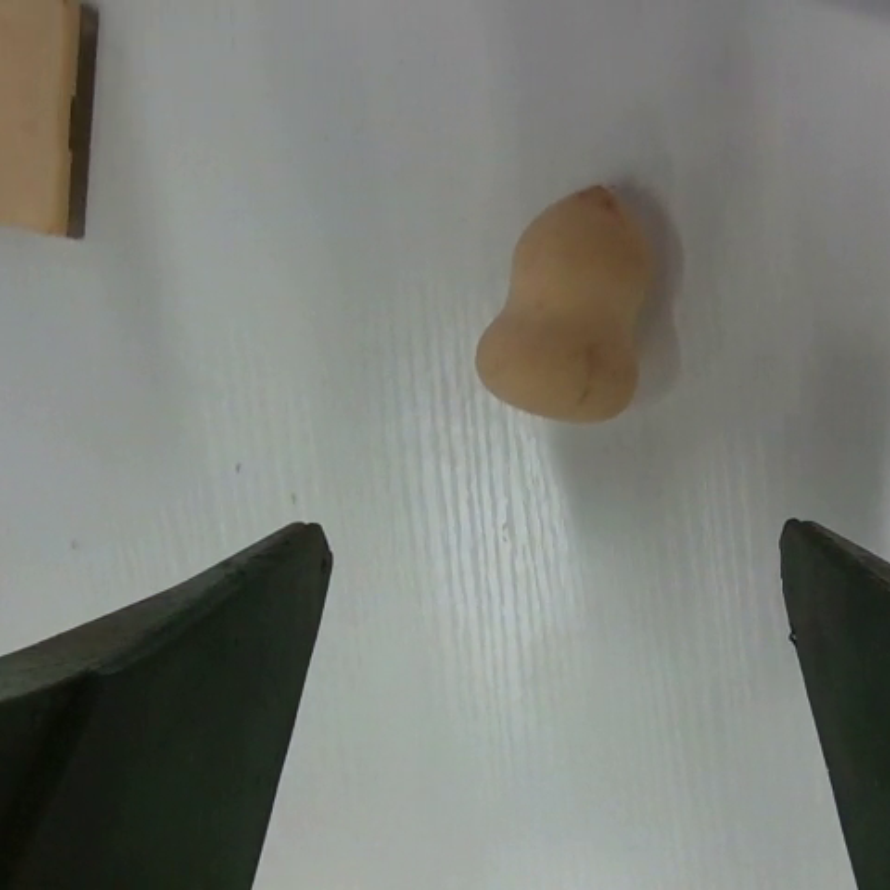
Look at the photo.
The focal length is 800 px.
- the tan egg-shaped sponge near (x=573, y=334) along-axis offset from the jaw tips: 0.052 m
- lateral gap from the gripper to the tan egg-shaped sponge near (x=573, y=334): 0.006 m to the right
